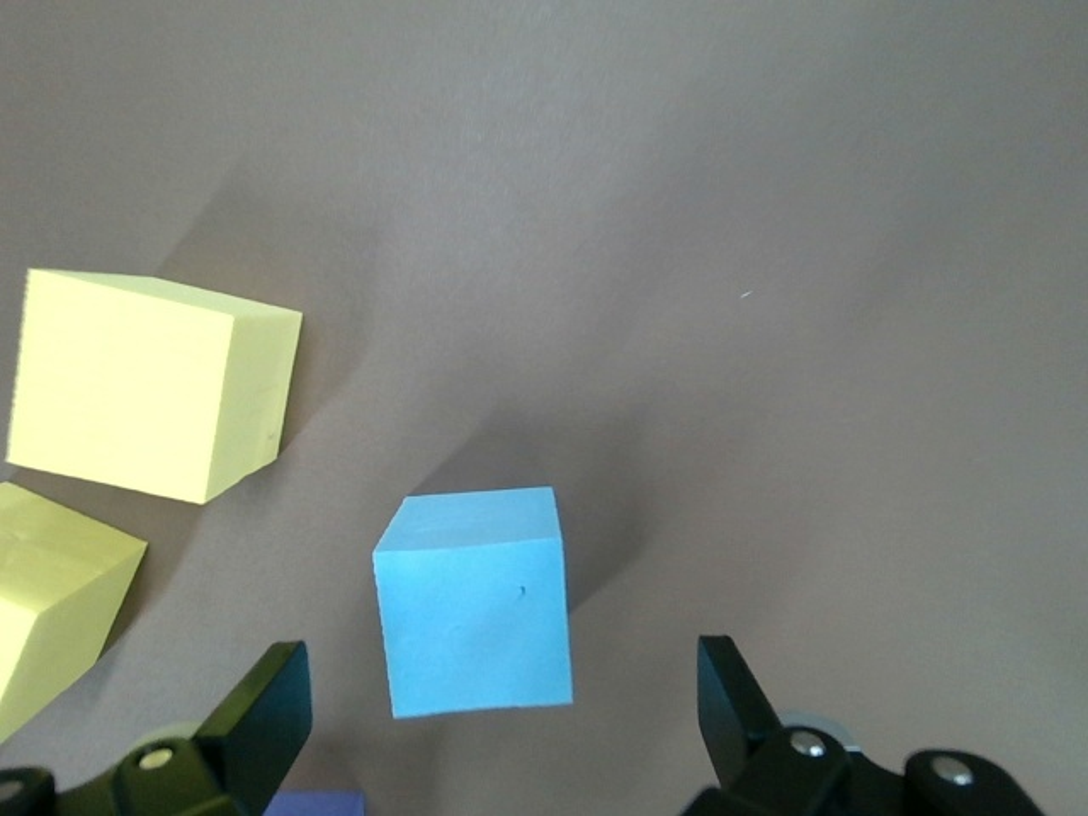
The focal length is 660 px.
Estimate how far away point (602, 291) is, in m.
0.25
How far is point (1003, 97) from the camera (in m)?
0.24
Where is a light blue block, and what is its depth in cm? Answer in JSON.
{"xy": [470, 578], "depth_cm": 21.0}
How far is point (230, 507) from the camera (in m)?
0.26
